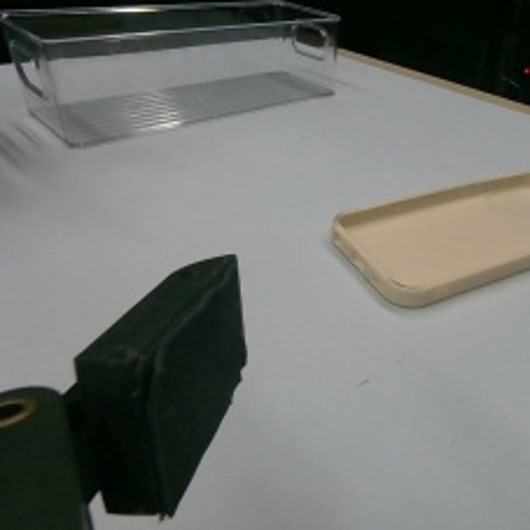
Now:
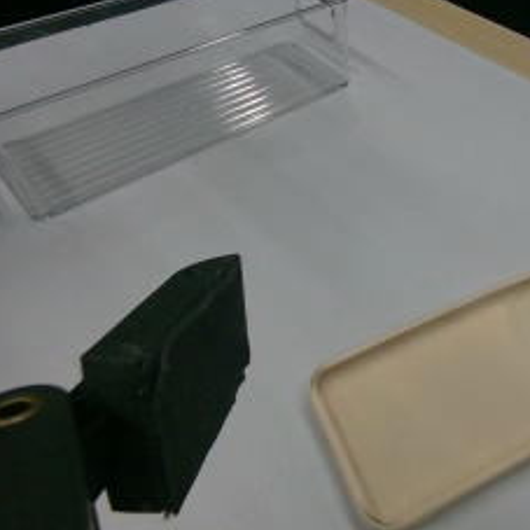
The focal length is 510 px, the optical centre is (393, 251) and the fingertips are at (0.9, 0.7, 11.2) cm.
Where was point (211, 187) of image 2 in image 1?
[221, 140]
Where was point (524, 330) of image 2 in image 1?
[500, 210]
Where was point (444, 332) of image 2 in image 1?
[437, 208]
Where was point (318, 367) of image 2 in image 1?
[339, 213]
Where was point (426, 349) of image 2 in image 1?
[424, 214]
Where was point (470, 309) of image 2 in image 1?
[455, 196]
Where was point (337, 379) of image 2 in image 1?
[356, 227]
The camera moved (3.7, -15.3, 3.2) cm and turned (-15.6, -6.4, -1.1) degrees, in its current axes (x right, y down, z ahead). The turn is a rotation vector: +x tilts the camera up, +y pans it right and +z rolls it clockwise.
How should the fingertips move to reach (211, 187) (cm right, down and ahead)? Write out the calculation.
Match in image 1: (221, 140)
Lens distortion: small
With the camera's turn undone = (221, 140) rotated by (15.6, 6.4, 1.1) degrees = (272, -15)
Parallax in y = -15 - 187 = -202 px
Pixels from centre = -15 - 251 = -266 px
Depth = (focal length * move down - pixels from centre * move ahead) / parallax = (510 * (-15.3) - (-266) * 3.2) / (-202) = (-7803 - (-851.2)) / (-202) = -6951.8 / (-202) = 34.4 cm
Right of the camera = (x - centre x) * depth / focal length = (211 - 393) * 34.4 / 510 = -12.3 cm
Down from the camera = (y - centre y) * depth / focal length = (187 - 251) * 34.4 / 510 = -4.3 cm
Offset = (right, down, depth) - fingertips = (-12.3, -4.3, 34.4) - (0.9, 0.7, 11.2) = (-13.2, -5.0, 23.2) cm
Between the fingers? no
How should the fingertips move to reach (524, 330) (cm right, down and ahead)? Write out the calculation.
Match in image 1: (500, 210)
Lens distortion: small
With the camera's turn undone = (500, 210) rotated by (15.6, 6.4, 1.1) degrees = (573, 62)
Parallax in y = 62 - 330 = -268 px
Pixels from centre = 62 - 251 = -189 px
Depth = (focal length * move down - pixels from centre * move ahead) / parallax = (510 * (-15.3) - (-189) * 3.2) / (-268) = (-7803 - (-604.8)) / (-268) = -7198.2 / (-268) = 26.9 cm
Right of the camera = (x - centre x) * depth / focal length = (524 - 393) * 26.9 / 510 = 6.9 cm
Down from the camera = (y - centre y) * depth / focal length = (330 - 251) * 26.9 / 510 = 4.2 cm
Offset = (right, down, depth) - fingertips = (6.9, 4.2, 26.9) - (0.9, 0.7, 11.2) = (6.0, 3.5, 15.7) cm
Between the fingers? no
